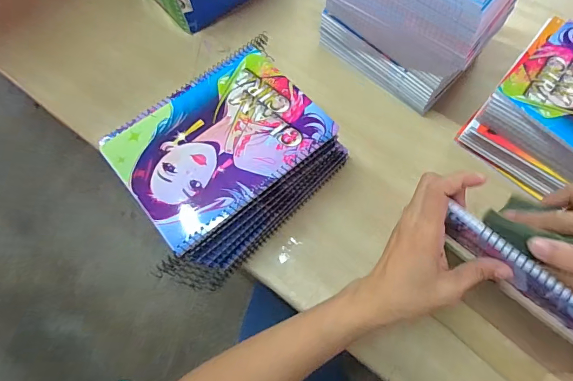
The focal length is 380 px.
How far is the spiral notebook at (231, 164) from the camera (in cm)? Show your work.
Edges: (136, 200), (294, 84)
True span ≈ 20.5 cm
Span in pixels = sqrt((294 - 136)^2 + (200 - 84)^2) = 196 px
Distance from the camera = focal length * true span / span in pixels = 380 * 20.5 / 196 = 39.7 cm
